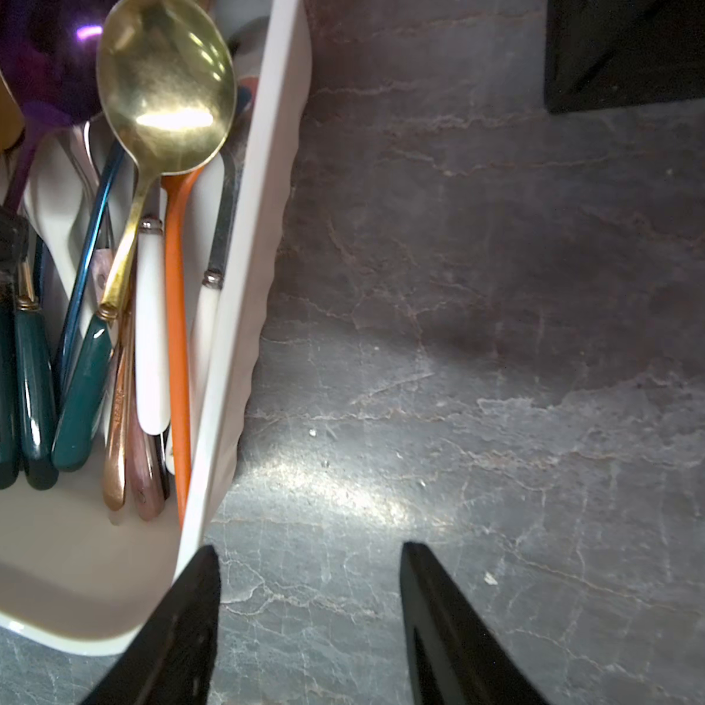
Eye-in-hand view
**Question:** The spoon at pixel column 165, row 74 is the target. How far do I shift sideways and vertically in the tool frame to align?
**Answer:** It's 5.2 cm to the left and 10.6 cm up.

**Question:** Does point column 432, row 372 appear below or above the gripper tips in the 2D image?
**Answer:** In the 2D image, point column 432, row 372 is above the gripper tips.

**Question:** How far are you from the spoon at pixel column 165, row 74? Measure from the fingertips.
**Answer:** The spoon at pixel column 165, row 74 is 15.6 cm away.

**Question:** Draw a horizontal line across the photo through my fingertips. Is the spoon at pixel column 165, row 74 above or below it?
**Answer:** In the photo, the spoon at pixel column 165, row 74 is above the fingertips.

